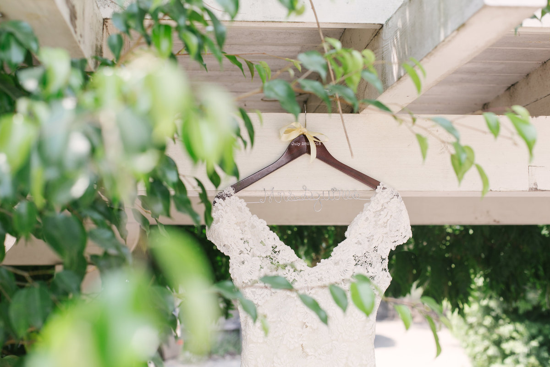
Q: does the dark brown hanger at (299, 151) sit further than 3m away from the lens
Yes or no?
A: no
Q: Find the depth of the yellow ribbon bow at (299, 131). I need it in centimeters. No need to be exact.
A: about 168cm
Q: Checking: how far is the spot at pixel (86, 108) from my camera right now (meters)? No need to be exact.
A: about 0.89m
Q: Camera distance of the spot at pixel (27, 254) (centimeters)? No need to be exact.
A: about 236cm
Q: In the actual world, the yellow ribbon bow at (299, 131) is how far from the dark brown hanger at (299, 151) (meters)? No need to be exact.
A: about 0.05m
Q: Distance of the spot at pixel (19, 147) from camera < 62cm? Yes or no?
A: no
